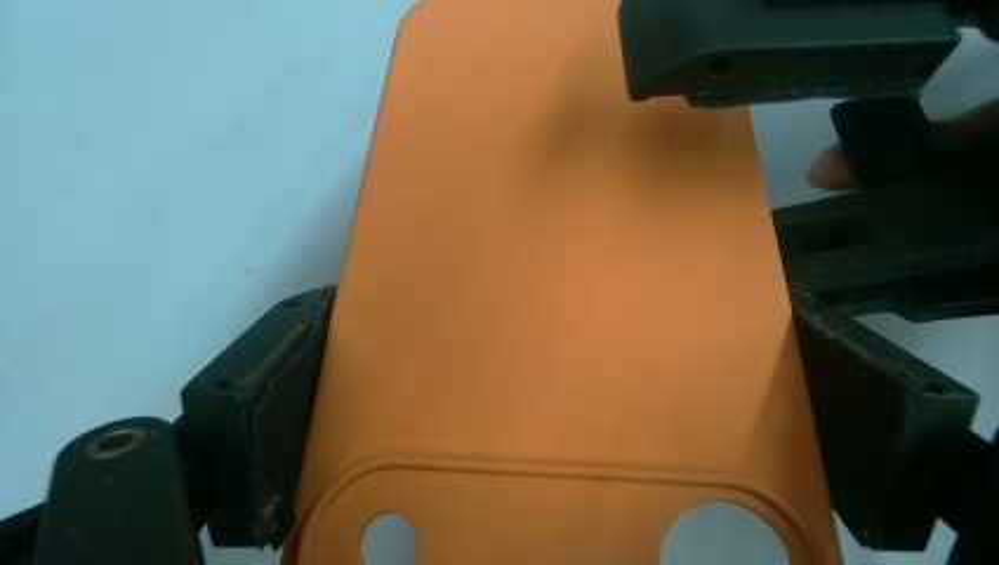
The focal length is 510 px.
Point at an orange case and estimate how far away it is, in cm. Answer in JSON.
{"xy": [564, 394], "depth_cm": 7.9}
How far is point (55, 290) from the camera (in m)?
0.167
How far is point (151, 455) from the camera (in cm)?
5.9
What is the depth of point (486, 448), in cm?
7.6
